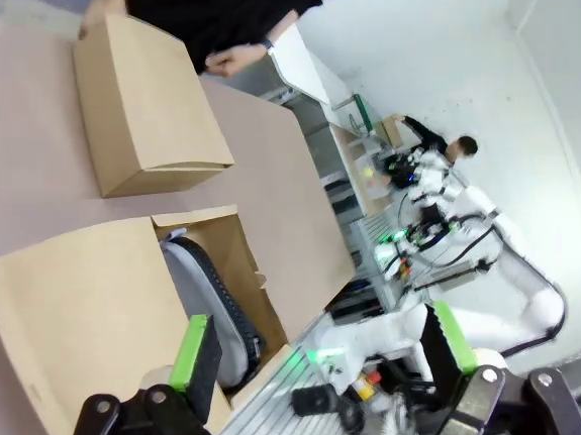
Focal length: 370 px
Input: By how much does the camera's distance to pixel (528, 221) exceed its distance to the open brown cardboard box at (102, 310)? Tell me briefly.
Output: By about 2481 millimetres.
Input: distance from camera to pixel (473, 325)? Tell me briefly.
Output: It's roughly 826 millimetres from the lens.
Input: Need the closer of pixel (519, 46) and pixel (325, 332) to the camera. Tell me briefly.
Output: pixel (325, 332)
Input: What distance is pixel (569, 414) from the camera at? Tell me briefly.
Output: About 61 millimetres from the camera.
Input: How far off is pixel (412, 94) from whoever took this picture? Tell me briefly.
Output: 3183 millimetres or so.
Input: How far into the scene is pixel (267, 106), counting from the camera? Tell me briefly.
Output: Approximately 1049 millimetres.
